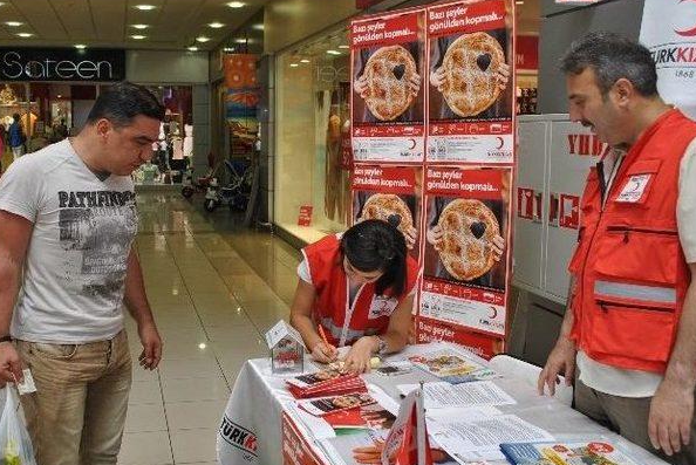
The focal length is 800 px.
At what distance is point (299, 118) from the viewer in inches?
441

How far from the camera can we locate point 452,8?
3778 mm

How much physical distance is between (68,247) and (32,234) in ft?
0.35

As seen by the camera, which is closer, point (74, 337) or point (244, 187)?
point (74, 337)

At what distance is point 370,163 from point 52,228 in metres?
2.29

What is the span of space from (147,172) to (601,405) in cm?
2052

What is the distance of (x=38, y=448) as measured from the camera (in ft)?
7.62

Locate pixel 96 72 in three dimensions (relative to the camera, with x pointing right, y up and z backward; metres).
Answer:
(-6.05, 3.87, -19.19)

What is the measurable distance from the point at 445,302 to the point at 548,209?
72 centimetres

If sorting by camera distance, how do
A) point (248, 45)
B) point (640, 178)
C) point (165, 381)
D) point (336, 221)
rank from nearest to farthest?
point (640, 178) → point (165, 381) → point (336, 221) → point (248, 45)

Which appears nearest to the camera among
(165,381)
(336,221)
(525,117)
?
(525,117)

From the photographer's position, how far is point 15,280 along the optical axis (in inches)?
88.4

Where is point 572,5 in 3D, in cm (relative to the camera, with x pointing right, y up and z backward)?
(100, 101, -355)

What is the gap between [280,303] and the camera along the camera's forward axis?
23.1 ft

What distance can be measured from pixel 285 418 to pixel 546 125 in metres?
1.96

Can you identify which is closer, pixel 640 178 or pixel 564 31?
pixel 640 178

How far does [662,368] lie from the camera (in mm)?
1811

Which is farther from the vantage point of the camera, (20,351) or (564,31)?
(564,31)

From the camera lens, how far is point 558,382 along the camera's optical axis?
2.36 metres

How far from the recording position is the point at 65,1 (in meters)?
12.3

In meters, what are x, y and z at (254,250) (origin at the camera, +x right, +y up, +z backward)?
(-1.21, -0.23, -10.31)

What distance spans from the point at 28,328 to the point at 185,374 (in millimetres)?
2683

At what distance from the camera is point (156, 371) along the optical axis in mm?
4945
